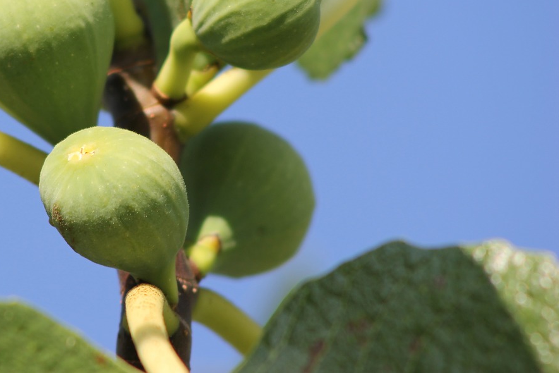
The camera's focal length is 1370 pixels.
At its longest, the fig stalk at 177,63 measures roughly 2 cm.
The image puts the fig stalk at 177,63 at a depth of 33 cm.
The distance from the camera to the green stem at 328,18 is 35 cm.
